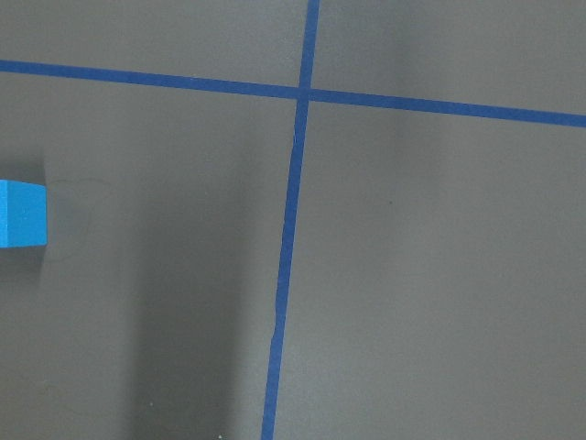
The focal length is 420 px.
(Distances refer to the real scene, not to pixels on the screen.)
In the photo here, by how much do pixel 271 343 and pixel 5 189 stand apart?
0.24m

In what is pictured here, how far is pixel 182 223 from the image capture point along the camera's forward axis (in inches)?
14.12

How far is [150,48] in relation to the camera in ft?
1.18

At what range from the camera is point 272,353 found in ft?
1.17

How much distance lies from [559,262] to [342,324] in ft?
0.62

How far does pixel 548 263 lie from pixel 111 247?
0.37 metres

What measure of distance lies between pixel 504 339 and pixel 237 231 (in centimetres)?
24.3

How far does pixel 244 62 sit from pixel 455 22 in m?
0.18

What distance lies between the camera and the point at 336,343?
35.6 centimetres

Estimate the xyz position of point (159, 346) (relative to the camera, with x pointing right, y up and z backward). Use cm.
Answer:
(-11.3, -10.9, -35.8)

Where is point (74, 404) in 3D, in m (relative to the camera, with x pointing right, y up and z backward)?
(-0.186, -0.158, -0.358)

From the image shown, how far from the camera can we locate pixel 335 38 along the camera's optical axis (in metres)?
0.36

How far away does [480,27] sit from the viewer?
14.03 inches

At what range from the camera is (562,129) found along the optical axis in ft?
1.17

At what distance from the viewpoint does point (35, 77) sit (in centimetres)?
36.1

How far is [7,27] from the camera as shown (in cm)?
36.2

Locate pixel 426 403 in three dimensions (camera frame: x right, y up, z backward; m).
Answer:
(0.112, -0.156, -0.354)

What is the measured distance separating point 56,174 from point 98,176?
37 millimetres
